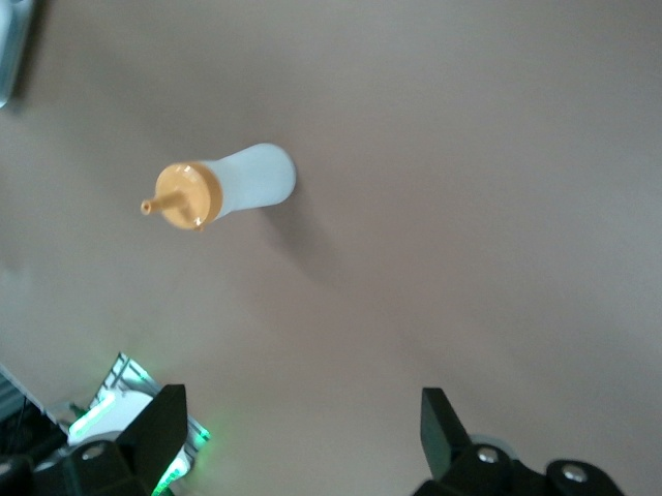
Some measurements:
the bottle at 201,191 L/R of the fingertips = Left
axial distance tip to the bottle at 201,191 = 17 cm
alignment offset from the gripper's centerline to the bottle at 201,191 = Left 9 cm and up 9 cm
